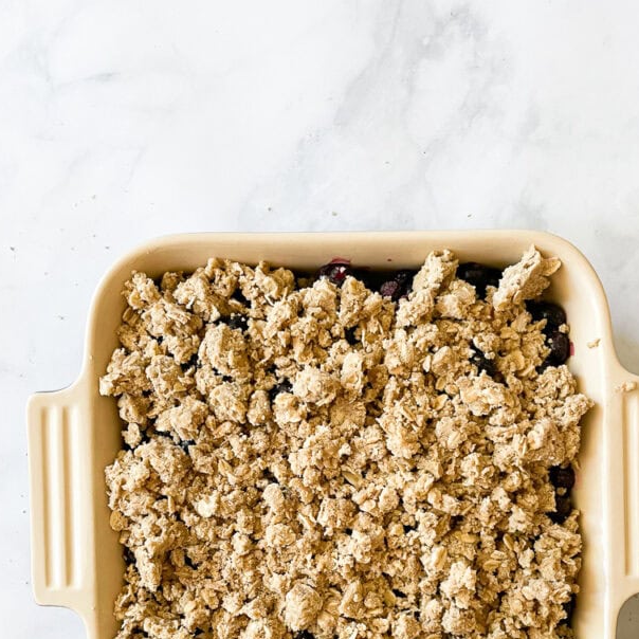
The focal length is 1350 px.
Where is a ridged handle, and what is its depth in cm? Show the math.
Pixel: (57, 497)
Opposite edges: (53, 394), (59, 603)
Span in the image = sqrt((59 - 53)**2 + (603 - 394)**2) = 209 px
Physical span ~ 9.6 cm
Depth = focal length * physical span / span in the image = 1350 * 9.6 / 209 = 62.0 cm
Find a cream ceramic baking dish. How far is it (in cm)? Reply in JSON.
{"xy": [599, 495], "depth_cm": 62.9}
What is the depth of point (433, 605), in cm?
62.6
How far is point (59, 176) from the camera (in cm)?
69.6
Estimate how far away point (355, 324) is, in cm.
62.9
